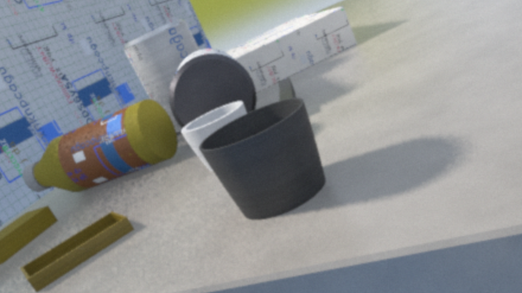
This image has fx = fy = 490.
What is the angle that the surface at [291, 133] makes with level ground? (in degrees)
about 85°
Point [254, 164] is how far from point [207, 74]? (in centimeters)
about 21 centimeters
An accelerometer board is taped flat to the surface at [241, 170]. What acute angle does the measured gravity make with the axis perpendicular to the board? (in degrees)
about 84°
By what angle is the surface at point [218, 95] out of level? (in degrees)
about 90°
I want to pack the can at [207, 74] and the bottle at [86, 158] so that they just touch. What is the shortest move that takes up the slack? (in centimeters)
about 1 centimeter
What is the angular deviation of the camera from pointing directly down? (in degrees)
about 76°
